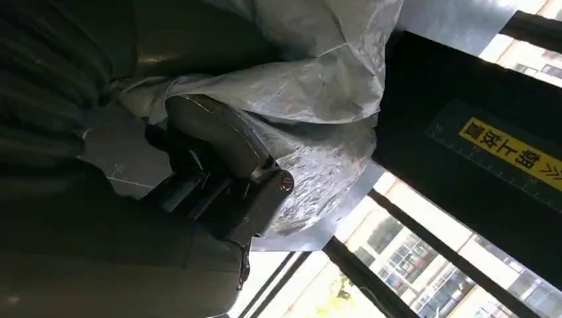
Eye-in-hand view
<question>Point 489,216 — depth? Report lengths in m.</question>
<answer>approximately 0.280 m</answer>
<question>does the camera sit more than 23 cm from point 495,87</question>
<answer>yes</answer>
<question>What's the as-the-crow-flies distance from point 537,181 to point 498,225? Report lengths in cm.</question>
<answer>approximately 5.5 cm</answer>
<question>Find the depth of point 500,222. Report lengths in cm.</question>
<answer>approximately 27.4 cm</answer>
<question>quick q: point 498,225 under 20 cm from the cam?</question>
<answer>no</answer>
